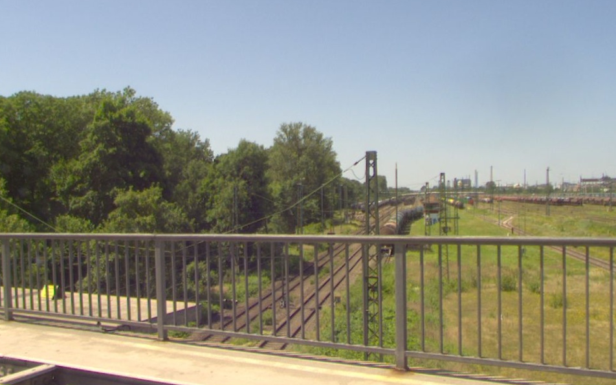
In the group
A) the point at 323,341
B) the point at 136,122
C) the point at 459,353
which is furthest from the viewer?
the point at 136,122

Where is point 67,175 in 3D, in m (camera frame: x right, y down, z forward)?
(-26.09, -1.87, 66.56)

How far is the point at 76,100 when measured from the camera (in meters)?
71.5

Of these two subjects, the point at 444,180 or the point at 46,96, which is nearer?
the point at 444,180

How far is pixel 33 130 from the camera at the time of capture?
70.1 metres

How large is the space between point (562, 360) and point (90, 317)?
119 feet

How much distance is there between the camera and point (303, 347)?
3977 cm

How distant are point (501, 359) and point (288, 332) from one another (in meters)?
15.4

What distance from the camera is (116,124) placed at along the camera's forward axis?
68003 mm

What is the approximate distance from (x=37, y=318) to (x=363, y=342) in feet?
109

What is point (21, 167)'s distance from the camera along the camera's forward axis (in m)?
72.0

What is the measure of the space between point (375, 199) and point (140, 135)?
173 feet

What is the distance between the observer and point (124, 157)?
2729 inches

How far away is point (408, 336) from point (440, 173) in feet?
91.8

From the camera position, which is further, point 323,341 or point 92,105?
point 92,105

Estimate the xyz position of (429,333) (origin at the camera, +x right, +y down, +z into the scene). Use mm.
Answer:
(7262, 8230, 39252)

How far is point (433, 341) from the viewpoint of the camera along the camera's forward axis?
3909 centimetres

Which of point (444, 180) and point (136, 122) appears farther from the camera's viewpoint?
point (136, 122)

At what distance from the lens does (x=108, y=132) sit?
6621 centimetres

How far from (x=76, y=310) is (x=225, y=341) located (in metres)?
37.7

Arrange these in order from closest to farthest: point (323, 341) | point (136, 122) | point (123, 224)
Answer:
1. point (323, 341)
2. point (123, 224)
3. point (136, 122)

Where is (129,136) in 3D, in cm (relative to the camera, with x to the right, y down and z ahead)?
(-1973, -588, 6829)

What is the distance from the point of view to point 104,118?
223 ft
